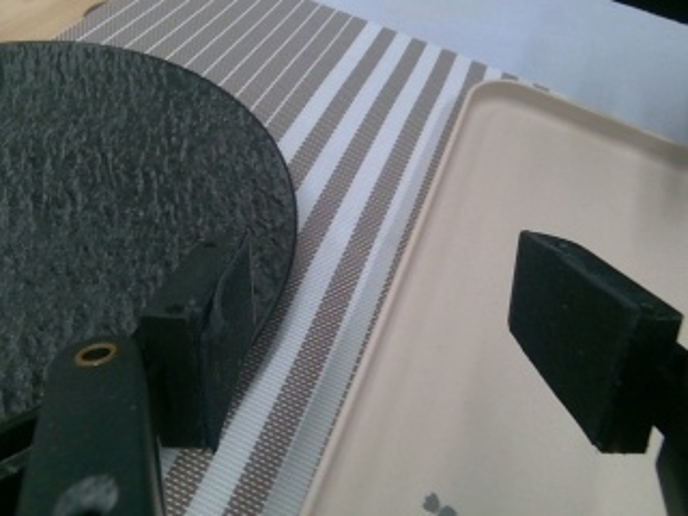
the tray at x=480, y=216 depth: 9.5 inches.
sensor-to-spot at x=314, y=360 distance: 7.3 inches.
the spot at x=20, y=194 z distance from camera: 7.7 inches.
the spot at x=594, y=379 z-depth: 3.1 inches.
